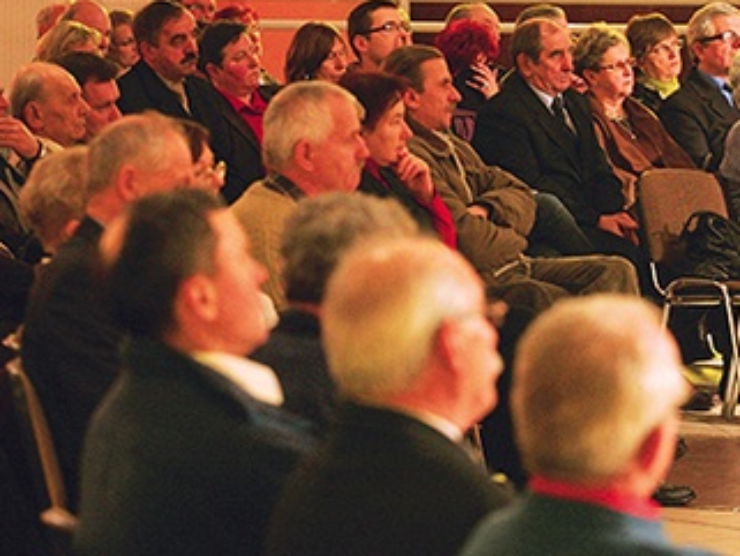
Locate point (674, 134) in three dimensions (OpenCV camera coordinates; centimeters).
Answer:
(116, -54, 1371)

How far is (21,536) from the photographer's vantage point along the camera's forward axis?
716cm

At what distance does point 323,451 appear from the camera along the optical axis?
4.34 meters

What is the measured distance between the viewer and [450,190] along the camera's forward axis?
1099cm

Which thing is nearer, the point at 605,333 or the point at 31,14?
the point at 605,333

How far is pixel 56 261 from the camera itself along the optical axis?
6.68m

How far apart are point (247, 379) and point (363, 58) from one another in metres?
8.30

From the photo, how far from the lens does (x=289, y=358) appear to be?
5.84m

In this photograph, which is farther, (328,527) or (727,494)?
(727,494)

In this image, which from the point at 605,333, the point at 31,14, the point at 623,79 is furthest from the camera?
the point at 31,14

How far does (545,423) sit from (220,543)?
42.9 inches

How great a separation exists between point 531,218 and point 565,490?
779 cm

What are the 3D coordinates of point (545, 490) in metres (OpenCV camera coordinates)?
(0.18, 0.22, 3.72)

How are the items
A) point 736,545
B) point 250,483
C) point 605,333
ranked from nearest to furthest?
point 605,333 < point 250,483 < point 736,545

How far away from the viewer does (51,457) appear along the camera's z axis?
6187 millimetres

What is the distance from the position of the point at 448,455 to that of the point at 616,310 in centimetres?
62

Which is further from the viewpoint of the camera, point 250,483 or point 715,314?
point 715,314

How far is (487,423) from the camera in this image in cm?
902

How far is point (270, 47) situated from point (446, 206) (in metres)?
10.8

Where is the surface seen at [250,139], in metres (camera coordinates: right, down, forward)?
(-0.39, -0.45, 11.86)

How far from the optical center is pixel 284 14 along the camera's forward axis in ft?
69.3

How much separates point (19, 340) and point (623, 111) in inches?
279

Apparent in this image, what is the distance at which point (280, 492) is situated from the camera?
4.73 m
